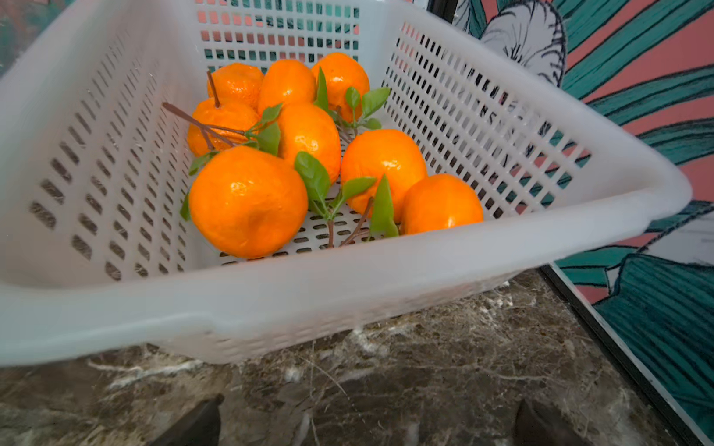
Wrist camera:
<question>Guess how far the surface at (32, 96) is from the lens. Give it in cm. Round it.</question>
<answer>10 centimeters.</answer>
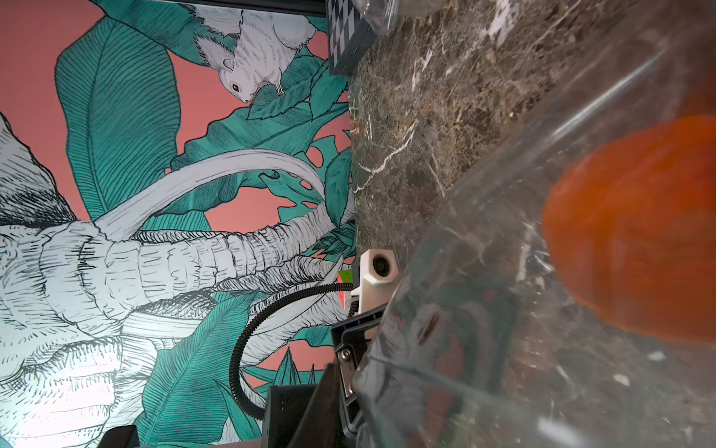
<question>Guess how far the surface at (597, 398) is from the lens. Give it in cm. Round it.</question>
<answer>13 centimeters.</answer>
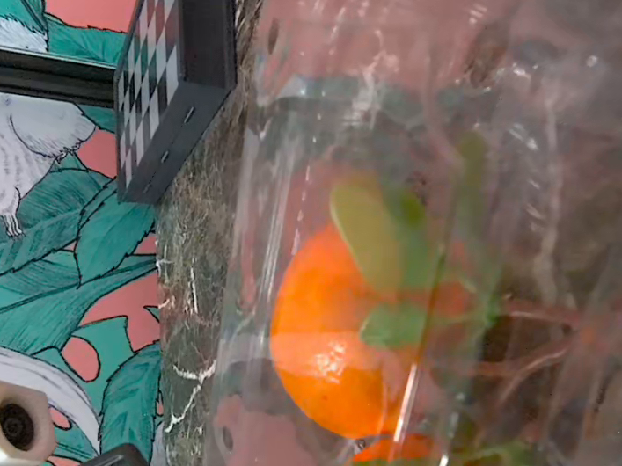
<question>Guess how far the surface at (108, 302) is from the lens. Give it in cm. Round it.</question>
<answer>63 centimeters.</answer>
